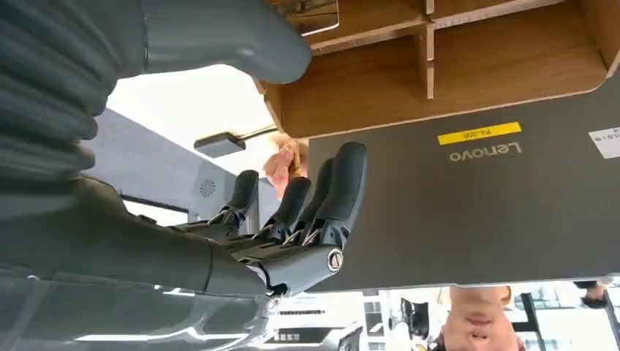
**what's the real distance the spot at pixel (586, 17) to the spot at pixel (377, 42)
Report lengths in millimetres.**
About 121 millimetres, straight-line.

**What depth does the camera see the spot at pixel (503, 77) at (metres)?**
I'd say 0.190 metres.

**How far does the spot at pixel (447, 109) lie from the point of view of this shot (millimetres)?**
It's 193 millimetres away.

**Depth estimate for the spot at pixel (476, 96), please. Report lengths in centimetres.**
The camera is 19.1 centimetres from the spot at pixel (476, 96).

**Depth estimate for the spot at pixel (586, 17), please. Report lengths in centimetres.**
It's roughly 18.5 centimetres from the lens.

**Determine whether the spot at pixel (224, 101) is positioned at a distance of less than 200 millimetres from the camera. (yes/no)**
No.

